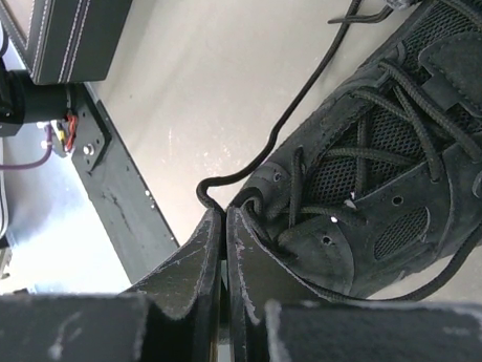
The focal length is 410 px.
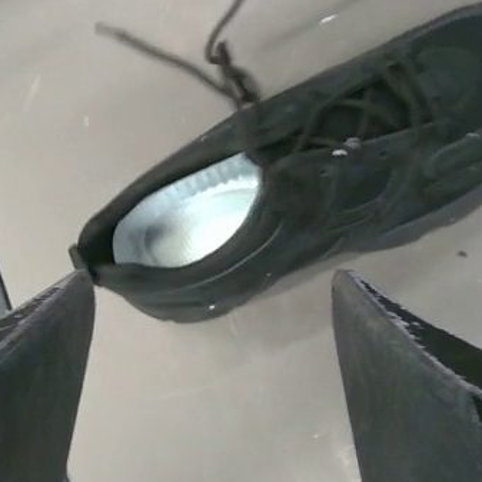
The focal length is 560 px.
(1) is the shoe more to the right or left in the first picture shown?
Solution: right
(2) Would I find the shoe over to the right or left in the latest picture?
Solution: right
